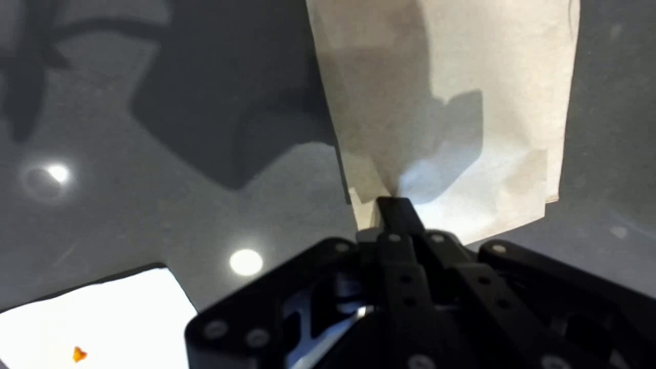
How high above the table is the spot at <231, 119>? Around 0 mm
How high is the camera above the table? Around 214 mm
